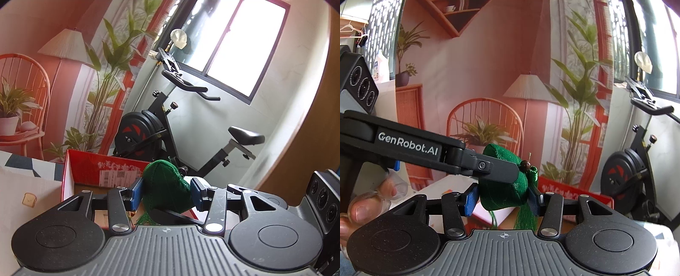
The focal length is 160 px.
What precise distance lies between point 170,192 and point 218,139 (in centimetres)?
119.4

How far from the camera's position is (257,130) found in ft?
3.572

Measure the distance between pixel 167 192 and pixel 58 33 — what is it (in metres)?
0.696

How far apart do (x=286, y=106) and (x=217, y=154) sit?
2.287 feet

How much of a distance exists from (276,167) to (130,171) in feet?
1.955

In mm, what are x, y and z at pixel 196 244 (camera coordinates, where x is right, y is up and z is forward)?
(11, -38, 50)

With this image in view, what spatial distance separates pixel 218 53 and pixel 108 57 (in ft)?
3.753

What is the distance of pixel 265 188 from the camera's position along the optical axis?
0.587m

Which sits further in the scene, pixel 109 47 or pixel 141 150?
pixel 141 150

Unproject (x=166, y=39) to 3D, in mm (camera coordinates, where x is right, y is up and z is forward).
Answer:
(-3, 1152, 1472)

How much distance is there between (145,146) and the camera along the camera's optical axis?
1.277 meters

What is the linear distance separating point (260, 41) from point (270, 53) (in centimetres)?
19.6

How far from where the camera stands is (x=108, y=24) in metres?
0.544

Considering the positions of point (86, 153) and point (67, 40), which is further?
point (67, 40)

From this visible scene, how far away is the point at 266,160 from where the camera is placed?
78.1 centimetres

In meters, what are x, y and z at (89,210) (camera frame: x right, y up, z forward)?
(-0.042, -0.036, 0.074)

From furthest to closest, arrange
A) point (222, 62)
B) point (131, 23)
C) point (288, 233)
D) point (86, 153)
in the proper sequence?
point (222, 62), point (131, 23), point (86, 153), point (288, 233)

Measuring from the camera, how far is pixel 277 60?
0.924m

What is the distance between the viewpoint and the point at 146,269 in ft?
0.124

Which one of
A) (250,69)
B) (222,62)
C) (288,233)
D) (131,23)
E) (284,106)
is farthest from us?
(222,62)

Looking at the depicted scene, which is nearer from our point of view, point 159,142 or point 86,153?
point 86,153

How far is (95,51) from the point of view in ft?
1.940

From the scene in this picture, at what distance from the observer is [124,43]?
68.8cm
